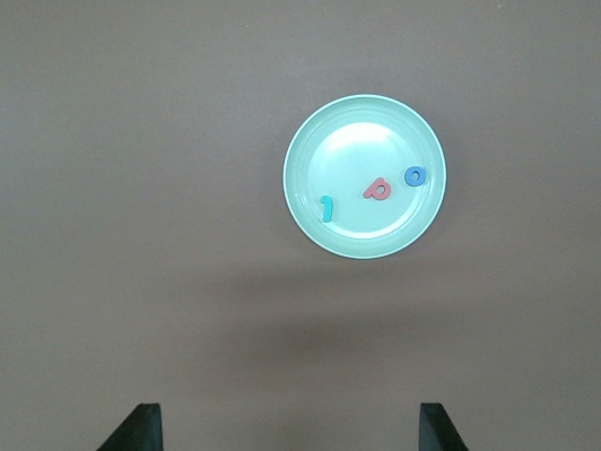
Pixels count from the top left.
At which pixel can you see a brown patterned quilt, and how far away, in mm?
I can't spot any brown patterned quilt.

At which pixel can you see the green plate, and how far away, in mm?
(350, 136), 544 millimeters

